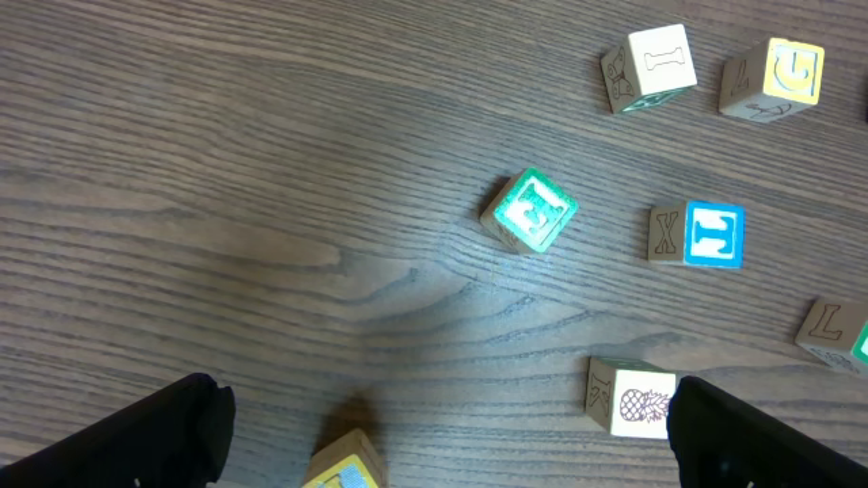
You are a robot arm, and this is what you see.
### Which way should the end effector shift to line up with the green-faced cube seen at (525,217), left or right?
right

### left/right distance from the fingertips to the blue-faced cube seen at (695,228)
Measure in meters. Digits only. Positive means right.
0.124

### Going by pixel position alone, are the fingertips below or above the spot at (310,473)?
above

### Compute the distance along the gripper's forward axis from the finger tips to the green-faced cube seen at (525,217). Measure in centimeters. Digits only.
11.6

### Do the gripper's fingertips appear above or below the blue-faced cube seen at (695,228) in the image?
below

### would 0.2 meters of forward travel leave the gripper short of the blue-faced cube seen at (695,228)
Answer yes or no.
no

